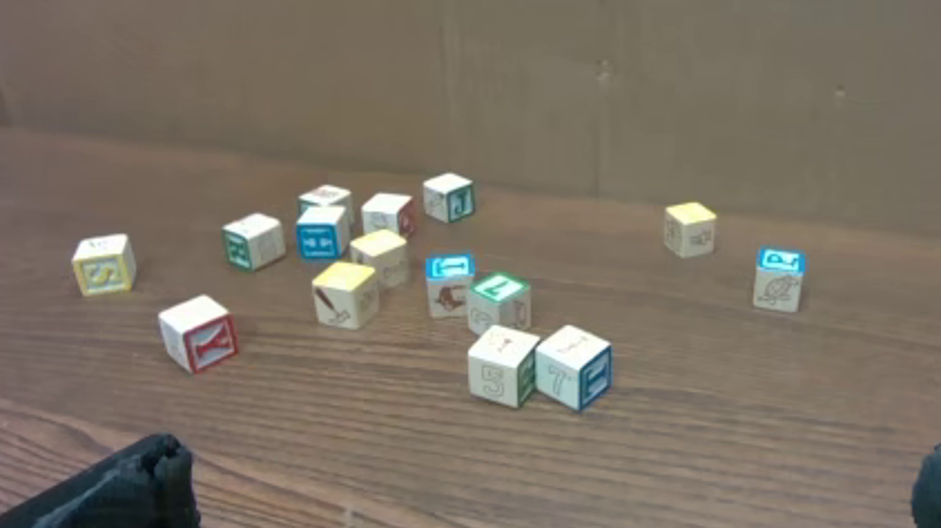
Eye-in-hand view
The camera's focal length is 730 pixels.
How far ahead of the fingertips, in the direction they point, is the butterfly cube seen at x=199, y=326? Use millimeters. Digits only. 277
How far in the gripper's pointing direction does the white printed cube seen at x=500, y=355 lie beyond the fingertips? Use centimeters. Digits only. 25.2
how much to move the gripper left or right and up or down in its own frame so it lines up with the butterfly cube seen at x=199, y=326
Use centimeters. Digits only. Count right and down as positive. [-21.6, 16.2]
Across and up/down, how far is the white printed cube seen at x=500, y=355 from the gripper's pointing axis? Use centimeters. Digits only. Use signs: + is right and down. [-4.0, 16.3]
